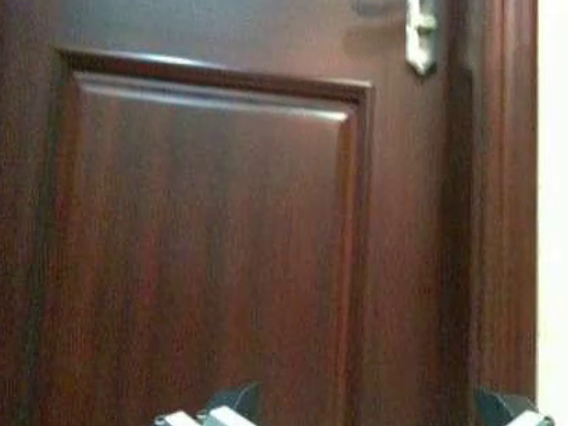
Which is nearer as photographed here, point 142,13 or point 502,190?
point 502,190

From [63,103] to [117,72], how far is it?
0.257 feet

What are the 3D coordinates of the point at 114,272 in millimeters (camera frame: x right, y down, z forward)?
(-225, 62, 647)

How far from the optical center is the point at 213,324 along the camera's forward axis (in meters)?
0.634

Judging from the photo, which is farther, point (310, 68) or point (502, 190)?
point (310, 68)

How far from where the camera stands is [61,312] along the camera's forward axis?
64.2cm

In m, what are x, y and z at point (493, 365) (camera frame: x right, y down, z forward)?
(0.246, 0.134, 0.496)

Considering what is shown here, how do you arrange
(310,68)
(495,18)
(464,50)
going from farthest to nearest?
(310,68) → (464,50) → (495,18)

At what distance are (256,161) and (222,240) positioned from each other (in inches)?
3.79

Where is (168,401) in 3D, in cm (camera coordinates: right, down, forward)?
(-15.1, 19.0, 62.3)

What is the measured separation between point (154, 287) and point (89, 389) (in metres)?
0.128

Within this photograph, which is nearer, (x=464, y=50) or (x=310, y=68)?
(x=464, y=50)

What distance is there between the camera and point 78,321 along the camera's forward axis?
640 mm

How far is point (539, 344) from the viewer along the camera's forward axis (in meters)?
0.512

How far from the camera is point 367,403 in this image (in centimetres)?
60.7

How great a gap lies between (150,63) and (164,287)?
0.240 metres

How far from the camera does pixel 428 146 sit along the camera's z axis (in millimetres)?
652

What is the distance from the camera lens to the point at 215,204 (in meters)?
0.654

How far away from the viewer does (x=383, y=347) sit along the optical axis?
0.616 m

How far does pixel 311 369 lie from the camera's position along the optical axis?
0.619 meters

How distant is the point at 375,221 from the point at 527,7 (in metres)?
0.286

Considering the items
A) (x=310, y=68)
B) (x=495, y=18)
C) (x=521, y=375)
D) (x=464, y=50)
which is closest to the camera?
(x=521, y=375)

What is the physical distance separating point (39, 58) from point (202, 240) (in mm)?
293
